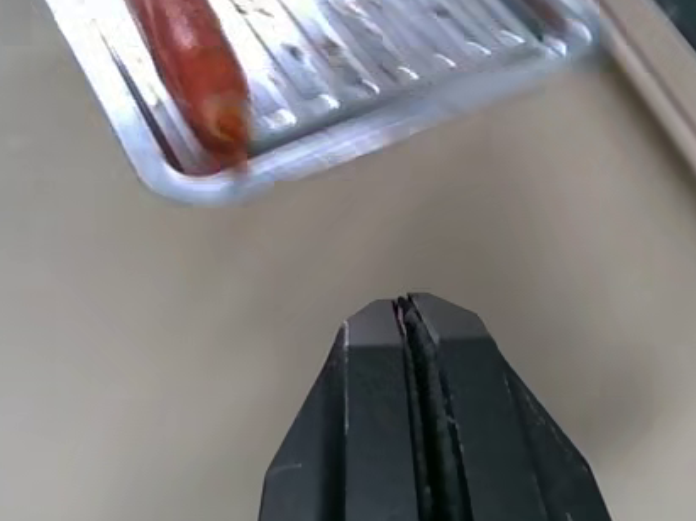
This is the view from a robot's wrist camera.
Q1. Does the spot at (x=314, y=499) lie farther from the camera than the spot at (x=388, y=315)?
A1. No

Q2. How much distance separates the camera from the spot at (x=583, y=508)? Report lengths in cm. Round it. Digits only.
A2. 6

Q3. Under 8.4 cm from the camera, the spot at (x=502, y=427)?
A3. Yes

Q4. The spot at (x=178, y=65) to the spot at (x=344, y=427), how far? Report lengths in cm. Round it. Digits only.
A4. 15

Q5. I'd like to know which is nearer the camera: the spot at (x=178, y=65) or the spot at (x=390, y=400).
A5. spot at (x=390, y=400)

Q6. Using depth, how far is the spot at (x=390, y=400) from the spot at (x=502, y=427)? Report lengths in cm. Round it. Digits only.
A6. 1

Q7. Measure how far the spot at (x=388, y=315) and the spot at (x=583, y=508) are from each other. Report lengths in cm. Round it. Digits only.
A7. 3

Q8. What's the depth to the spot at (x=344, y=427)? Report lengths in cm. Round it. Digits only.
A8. 7

